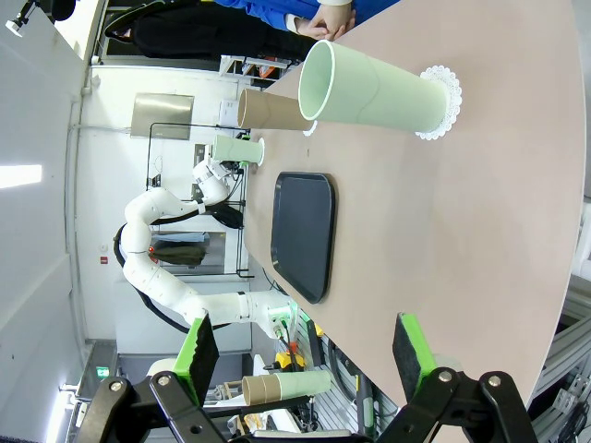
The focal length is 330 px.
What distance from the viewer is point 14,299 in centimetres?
206.0

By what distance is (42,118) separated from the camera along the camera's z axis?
248.5cm

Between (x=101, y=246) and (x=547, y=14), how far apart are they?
15.400 ft

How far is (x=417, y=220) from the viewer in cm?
40.9

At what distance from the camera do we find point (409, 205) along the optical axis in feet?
1.387

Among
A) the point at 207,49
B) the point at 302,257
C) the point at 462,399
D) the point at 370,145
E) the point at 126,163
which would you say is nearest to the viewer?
the point at 462,399

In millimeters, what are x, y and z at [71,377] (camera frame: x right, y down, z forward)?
(-2846, 1860, 3272)

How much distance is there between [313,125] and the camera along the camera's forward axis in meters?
0.705

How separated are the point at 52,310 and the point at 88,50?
128.58 inches

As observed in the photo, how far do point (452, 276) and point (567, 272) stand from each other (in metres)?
0.144

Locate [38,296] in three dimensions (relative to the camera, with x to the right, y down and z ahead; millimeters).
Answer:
(-2494, 636, 2512)

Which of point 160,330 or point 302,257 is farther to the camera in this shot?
point 160,330

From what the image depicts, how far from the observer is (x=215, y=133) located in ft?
13.973

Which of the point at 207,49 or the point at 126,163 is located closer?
the point at 207,49

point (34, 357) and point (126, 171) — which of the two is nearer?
point (34, 357)

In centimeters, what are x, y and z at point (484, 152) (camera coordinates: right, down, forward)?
(19.6, -8.1, 30.6)

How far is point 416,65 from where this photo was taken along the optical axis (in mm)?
398

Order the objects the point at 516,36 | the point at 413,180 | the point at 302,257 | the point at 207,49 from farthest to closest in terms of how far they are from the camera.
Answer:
the point at 207,49
the point at 302,257
the point at 413,180
the point at 516,36

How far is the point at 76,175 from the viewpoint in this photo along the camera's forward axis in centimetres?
368.9

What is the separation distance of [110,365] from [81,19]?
4.700 meters

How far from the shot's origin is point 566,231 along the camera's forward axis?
22.0 cm

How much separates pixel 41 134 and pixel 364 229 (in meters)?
3.435

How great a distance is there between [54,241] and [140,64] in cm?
255.1
